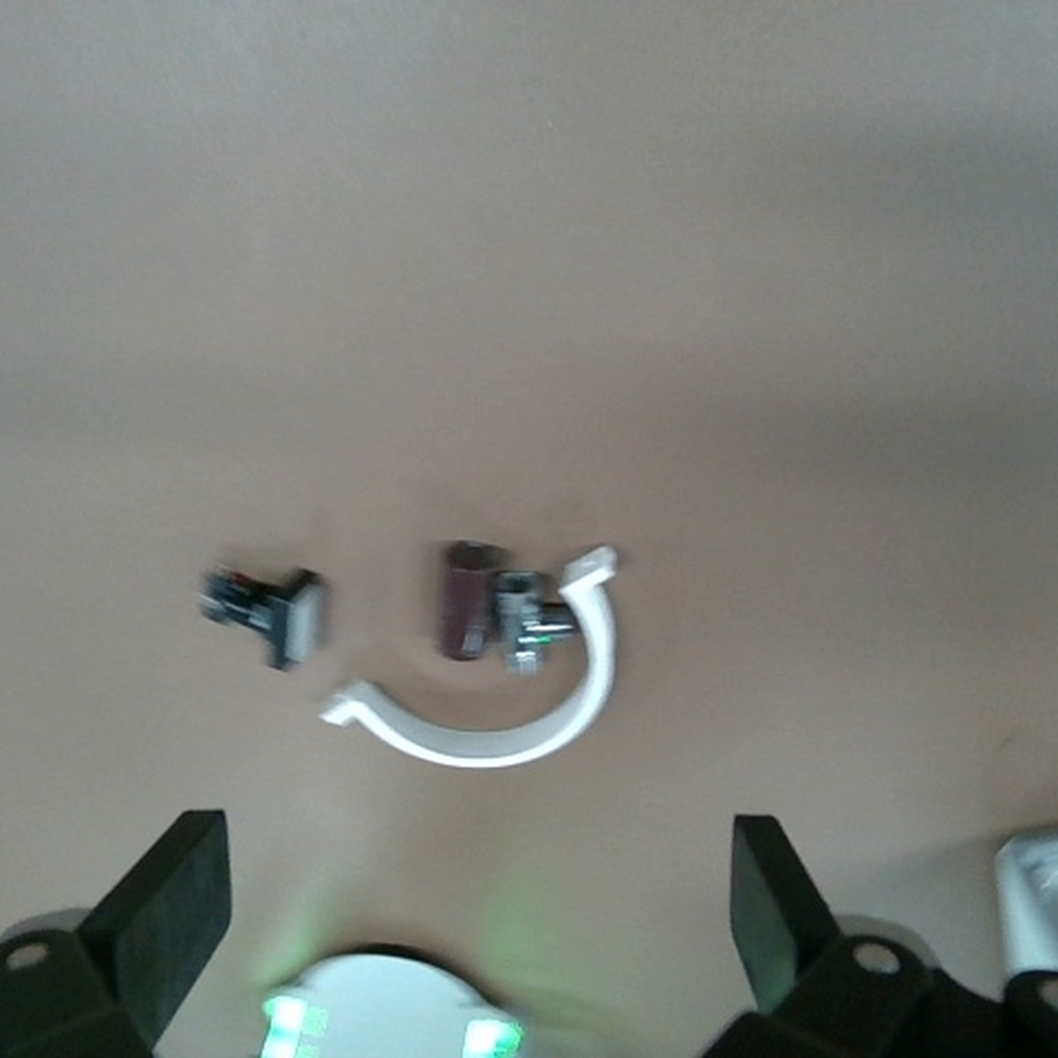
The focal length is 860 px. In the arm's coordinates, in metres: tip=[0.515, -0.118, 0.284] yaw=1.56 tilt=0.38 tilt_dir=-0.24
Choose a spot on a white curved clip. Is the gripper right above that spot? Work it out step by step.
White curved clip: at (358, 704)
Where the gripper would land: (563, 403)
Gap right in the picture ≈ -0.121 m
Gap up in the picture ≈ -0.182 m
Picture right, in the arm's axes = (cos(yaw), sin(yaw)) = (cos(1.56), sin(1.56)) = (0.011, 1.000)
Picture up, in the arm's axes = (-sin(yaw), cos(yaw)) = (-1.000, 0.011)
Move = gap right · picture right + gap up · picture up = -0.121 · (0.011, 1.000) + (-0.182) · (-1.000, 0.011) = (0.181, -0.123) m
New position = tip + move = (0.515, -0.118) + (0.181, -0.123) = (0.696, -0.241) m
Distance to move = √(0.181² + (-0.123)²) = 0.219 m
Lined up (within 0.02 m)? 0.219 ≥ 0.02, so no
